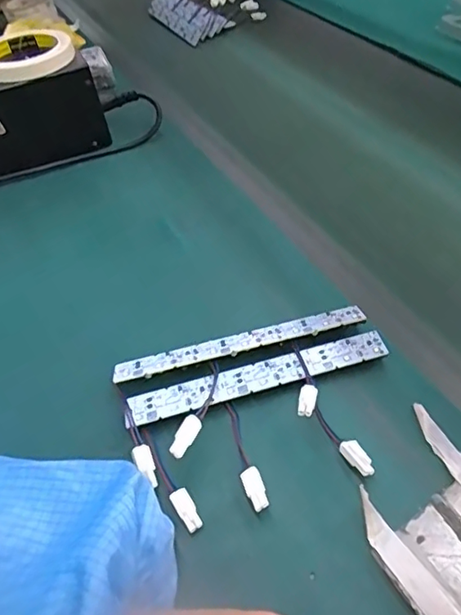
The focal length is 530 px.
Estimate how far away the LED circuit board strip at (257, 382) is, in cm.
38.4
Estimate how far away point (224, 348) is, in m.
0.400
